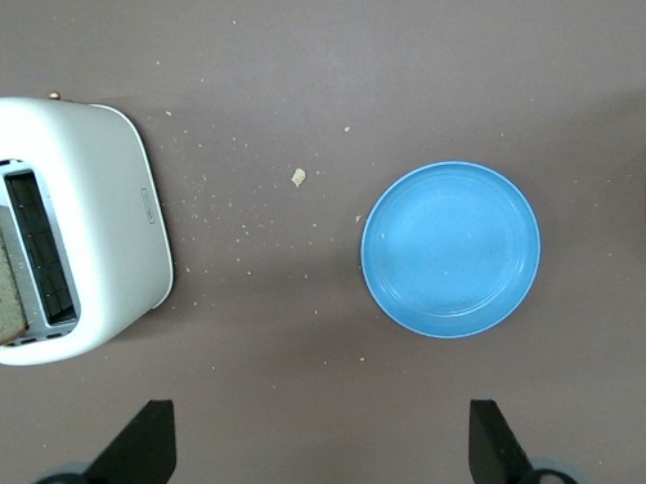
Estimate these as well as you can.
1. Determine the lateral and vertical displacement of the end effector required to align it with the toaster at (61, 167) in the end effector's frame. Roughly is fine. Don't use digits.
left by twenty-two centimetres, up by eight centimetres
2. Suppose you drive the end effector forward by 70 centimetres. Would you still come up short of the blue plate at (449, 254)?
no
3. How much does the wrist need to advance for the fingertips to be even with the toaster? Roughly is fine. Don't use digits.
twenty-four centimetres
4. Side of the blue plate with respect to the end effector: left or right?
right
